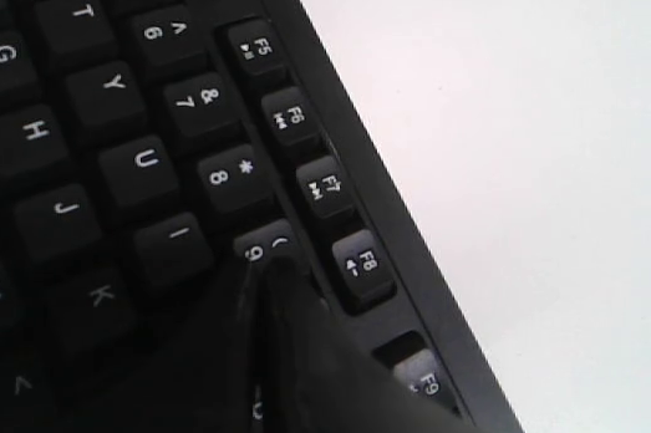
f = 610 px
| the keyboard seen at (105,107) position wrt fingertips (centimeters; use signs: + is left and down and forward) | +3.4, -3.7, +3.1 |
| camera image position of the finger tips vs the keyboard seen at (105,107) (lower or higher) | lower |
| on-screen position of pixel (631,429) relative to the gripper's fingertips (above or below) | below |
